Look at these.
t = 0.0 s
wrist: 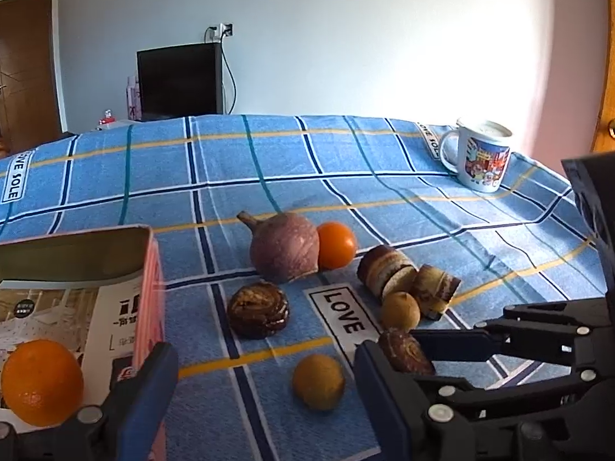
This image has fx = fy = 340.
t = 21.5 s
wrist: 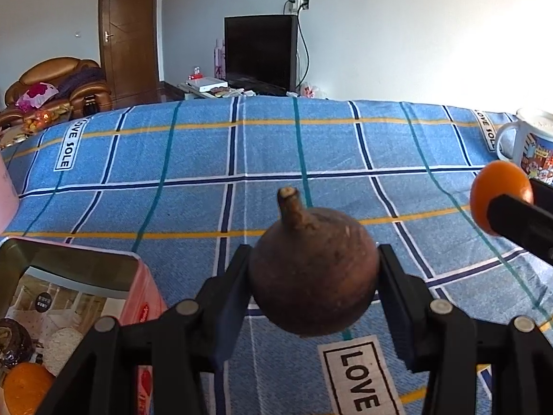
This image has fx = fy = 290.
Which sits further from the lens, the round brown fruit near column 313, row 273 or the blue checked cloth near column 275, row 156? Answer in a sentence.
Between the blue checked cloth near column 275, row 156 and the round brown fruit near column 313, row 273, the greater distance from the camera belongs to the blue checked cloth.
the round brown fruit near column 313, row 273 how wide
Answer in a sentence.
The breadth of the round brown fruit near column 313, row 273 is about 0.045 m.
